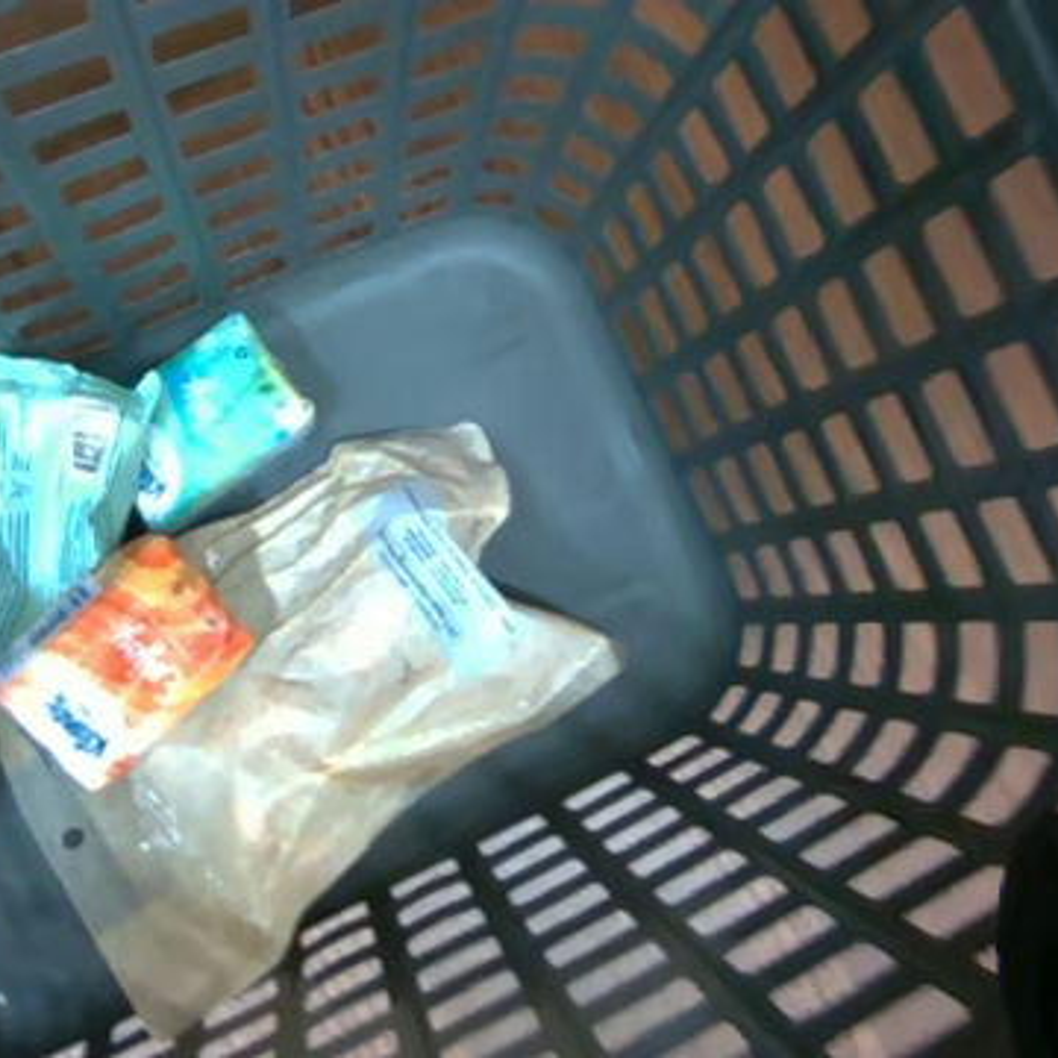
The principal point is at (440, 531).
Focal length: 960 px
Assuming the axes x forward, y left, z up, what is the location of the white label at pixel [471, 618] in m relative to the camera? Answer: (0.327, -0.012, -0.030)
